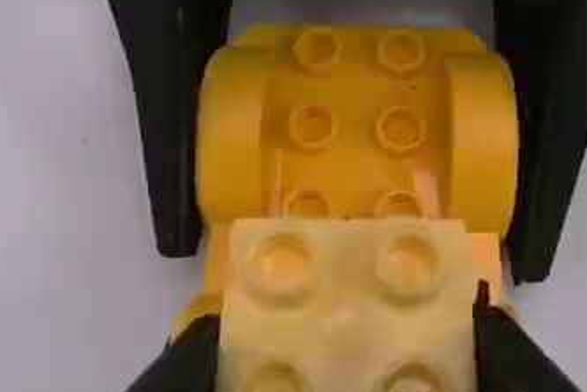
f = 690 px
Q1. What distance lies between the pale yellow brick at column 341, row 366 and the tips of the gripper? Measure in millimetres. Leave out the unit.
A1. 11

